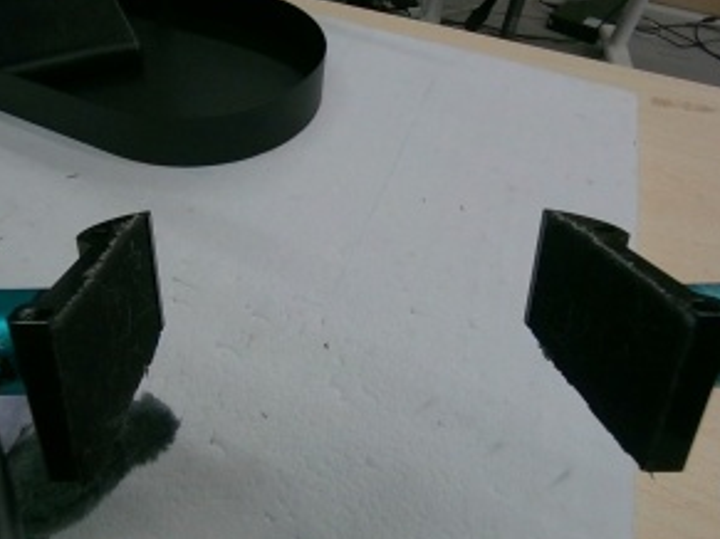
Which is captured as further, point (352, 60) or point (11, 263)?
point (352, 60)

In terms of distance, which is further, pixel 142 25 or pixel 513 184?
pixel 142 25

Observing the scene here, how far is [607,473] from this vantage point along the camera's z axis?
0.616 feet

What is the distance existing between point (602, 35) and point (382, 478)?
2.14 meters

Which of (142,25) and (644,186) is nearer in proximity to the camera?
(644,186)

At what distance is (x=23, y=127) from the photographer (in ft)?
0.91

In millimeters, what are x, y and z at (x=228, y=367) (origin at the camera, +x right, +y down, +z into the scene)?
(-49, 36, 195)

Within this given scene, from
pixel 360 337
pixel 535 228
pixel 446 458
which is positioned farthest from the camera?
pixel 535 228

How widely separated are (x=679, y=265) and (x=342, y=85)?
213 millimetres

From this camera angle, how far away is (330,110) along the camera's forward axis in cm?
32.1

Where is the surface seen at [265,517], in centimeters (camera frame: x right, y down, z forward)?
(-2.9, 7.6, 16.1)

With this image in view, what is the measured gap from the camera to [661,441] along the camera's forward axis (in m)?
0.08

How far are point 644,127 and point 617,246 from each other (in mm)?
332

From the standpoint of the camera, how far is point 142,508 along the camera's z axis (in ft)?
0.52

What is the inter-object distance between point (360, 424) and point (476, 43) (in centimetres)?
33.1

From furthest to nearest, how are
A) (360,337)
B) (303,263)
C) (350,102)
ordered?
(350,102), (303,263), (360,337)

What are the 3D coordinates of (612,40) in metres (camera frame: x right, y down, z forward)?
(0.846, -0.776, 1.921)

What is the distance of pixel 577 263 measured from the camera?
10.1 cm

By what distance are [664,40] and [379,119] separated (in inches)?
92.34

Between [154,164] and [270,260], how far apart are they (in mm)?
91

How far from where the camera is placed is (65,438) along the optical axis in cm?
6.9

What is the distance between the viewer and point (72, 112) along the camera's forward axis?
0.26 meters

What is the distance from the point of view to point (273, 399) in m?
0.19
